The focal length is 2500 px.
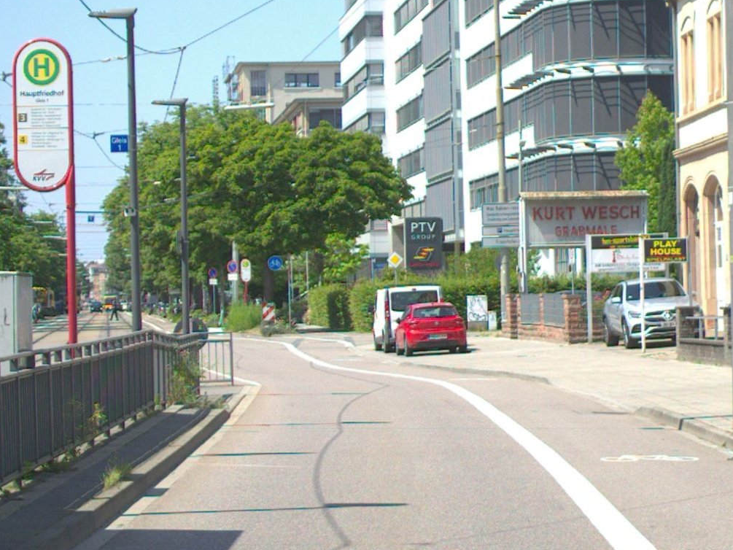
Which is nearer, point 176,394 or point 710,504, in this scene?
point 710,504

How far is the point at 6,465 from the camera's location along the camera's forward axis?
16215 mm

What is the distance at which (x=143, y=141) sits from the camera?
95.1ft

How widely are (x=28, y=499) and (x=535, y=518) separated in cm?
345

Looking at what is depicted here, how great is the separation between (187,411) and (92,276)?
6.25 metres

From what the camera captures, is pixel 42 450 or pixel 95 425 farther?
pixel 95 425

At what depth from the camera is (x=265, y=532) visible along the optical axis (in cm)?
1625

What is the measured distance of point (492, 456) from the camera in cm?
2341

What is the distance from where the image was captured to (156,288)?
1136 inches

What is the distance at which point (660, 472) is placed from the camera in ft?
69.6

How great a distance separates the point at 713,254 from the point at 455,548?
40.8 metres

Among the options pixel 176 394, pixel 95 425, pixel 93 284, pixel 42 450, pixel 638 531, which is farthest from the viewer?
pixel 176 394

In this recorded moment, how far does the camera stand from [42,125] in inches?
909

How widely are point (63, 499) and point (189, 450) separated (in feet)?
18.4

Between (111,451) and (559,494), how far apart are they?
4681mm

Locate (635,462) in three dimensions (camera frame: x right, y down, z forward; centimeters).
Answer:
(245, 169, 2261)

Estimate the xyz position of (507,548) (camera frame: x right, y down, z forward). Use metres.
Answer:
(0.85, 1.65, 15.15)

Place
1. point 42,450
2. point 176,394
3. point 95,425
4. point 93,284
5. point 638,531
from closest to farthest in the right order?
1. point 638,531
2. point 42,450
3. point 95,425
4. point 93,284
5. point 176,394

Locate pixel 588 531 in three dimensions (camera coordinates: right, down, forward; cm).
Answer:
(144, 166, 1623)

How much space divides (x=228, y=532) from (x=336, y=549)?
1204mm

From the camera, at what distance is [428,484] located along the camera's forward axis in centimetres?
2003

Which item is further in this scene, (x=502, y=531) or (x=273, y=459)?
(x=273, y=459)

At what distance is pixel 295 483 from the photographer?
66.5 feet
